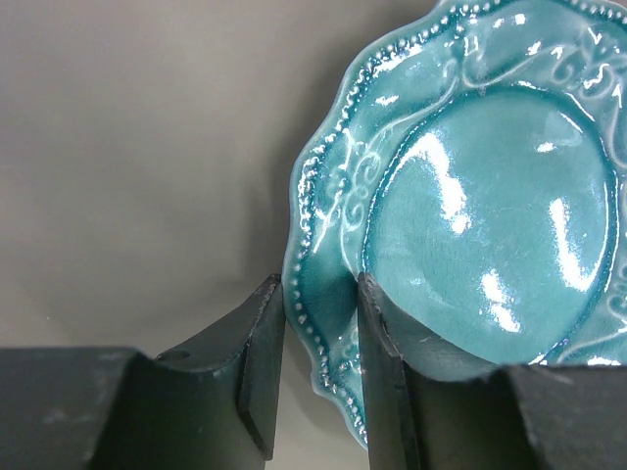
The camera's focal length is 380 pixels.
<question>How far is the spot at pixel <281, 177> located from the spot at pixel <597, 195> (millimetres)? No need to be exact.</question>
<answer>around 148mm</answer>
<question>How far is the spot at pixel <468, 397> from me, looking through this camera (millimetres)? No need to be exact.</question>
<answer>around 45mm</answer>
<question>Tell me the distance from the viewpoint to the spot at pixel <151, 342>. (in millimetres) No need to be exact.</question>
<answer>around 141mm</answer>
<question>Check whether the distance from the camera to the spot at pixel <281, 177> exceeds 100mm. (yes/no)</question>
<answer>yes</answer>
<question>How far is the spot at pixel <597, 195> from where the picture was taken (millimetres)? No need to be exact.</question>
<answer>around 178mm</answer>
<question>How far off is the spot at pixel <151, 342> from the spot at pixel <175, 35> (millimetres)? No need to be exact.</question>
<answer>around 108mm</answer>
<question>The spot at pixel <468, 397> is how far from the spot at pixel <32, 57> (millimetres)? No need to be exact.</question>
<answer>around 146mm</answer>
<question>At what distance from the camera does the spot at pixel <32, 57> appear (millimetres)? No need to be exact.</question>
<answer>around 115mm</answer>
